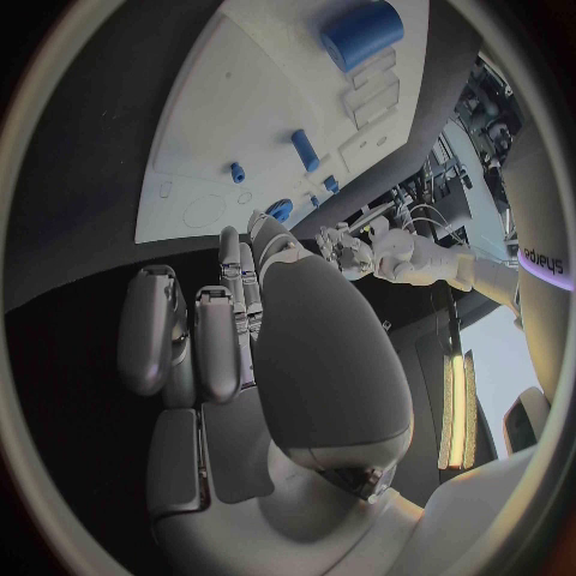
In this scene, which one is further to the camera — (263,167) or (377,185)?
(377,185)

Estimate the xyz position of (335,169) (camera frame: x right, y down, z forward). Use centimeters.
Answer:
(9.7, -17.5, 26.2)

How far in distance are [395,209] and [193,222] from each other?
5.730 ft

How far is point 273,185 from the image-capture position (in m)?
0.237

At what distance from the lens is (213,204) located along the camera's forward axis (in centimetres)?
20.4

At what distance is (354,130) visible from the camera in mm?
184

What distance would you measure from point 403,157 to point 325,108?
390 millimetres

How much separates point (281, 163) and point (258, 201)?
0.240 feet

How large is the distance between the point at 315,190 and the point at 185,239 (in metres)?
0.263

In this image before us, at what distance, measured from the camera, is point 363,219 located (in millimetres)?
1607

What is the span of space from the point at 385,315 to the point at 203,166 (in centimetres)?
316.9

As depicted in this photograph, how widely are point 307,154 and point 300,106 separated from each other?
4.5 cm

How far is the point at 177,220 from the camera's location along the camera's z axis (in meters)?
0.188

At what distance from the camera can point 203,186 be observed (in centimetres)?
16.5

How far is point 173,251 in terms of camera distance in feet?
0.808

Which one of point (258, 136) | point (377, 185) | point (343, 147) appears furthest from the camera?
point (377, 185)

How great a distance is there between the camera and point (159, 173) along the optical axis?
0.111m

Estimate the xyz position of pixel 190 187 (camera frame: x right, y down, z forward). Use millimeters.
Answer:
(-108, -92, 155)

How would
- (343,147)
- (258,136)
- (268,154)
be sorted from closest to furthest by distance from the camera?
1. (258,136)
2. (268,154)
3. (343,147)

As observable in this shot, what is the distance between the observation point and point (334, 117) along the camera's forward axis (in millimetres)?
152

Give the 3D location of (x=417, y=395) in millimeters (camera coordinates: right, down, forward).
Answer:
(1672, 1085, 1436)

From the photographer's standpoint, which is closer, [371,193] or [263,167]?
[263,167]
